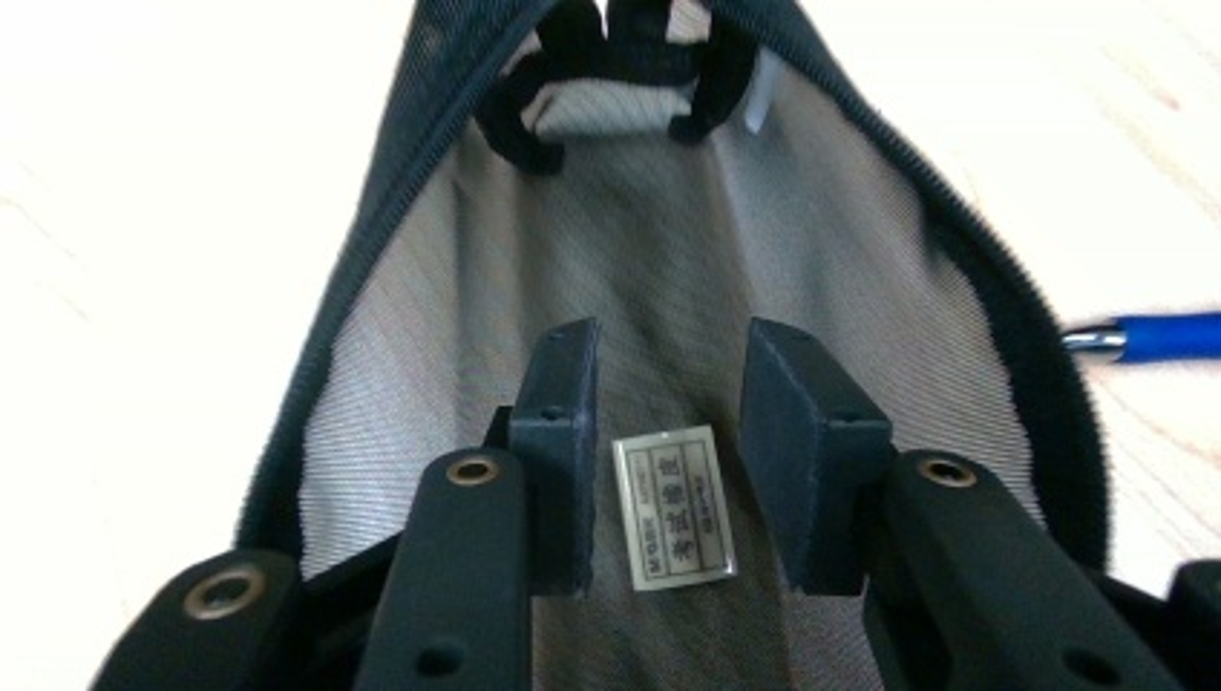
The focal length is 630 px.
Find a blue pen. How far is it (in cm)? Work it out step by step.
Location: (1144, 335)
Edge pixels: (1139, 314), (1141, 360)
Size in pixels = √((1141 − 1139)² + (360 − 314)²) = 46 px
True size ≈ 1.1 cm
Distance from the camera = focal length × true size ÷ size in pixels = 630 × 1.1 ÷ 46 = 15.1 cm
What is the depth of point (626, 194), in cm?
16.7
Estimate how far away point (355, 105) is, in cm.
17.7
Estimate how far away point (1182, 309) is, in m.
0.156
